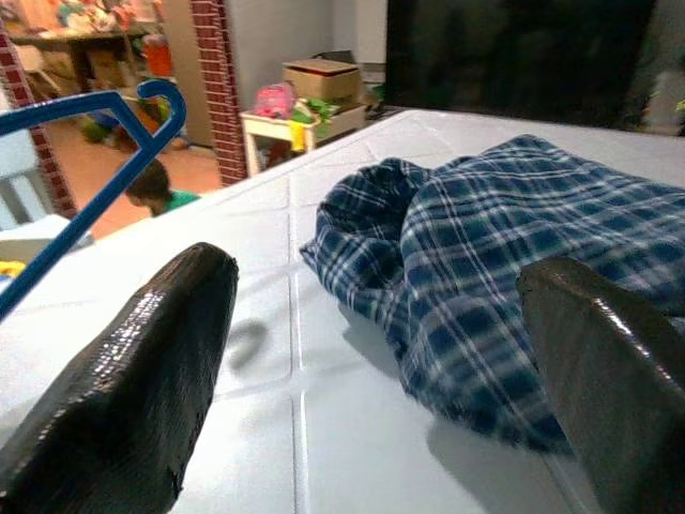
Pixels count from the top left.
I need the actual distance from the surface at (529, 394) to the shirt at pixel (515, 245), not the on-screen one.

Roughly 68 millimetres.

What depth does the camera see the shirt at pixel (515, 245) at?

Roughly 194 millimetres.

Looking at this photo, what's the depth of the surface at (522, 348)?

Roughly 161 millimetres.

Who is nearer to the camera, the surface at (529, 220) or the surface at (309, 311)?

The surface at (529, 220).

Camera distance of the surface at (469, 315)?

Roughly 171 millimetres.

